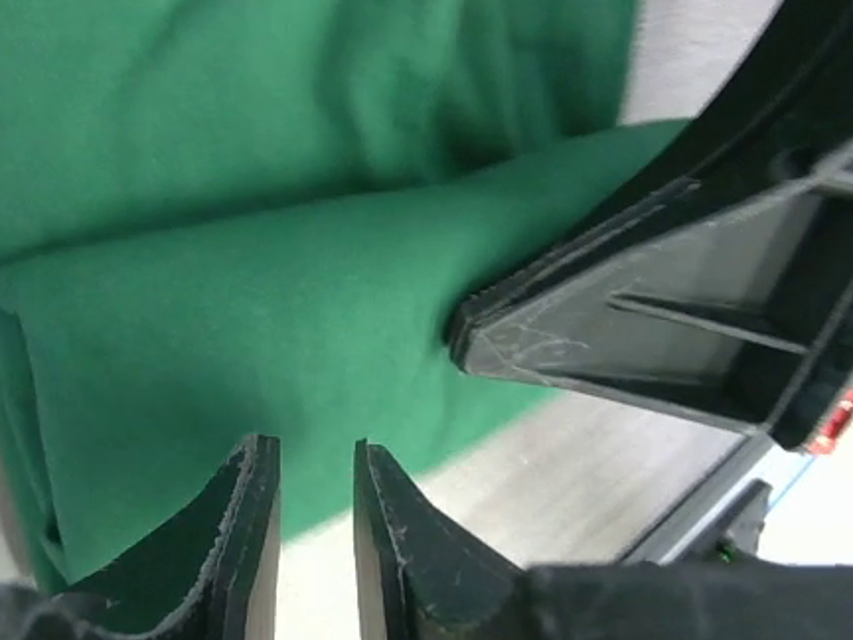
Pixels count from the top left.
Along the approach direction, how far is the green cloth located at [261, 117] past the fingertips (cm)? Close to 6.7 cm.
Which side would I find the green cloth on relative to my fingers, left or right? Looks like left.
